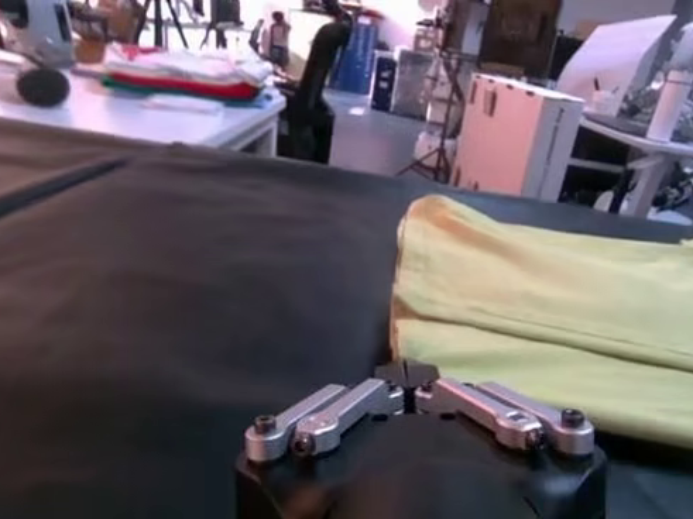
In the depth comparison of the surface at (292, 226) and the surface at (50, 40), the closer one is the surface at (292, 226).
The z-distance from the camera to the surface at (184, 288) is 31 cm.
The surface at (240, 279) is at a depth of 33 cm.
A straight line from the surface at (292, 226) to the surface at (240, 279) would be 11 cm long.
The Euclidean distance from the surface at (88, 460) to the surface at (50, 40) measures 274 cm.
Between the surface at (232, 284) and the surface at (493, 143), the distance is 129 cm.
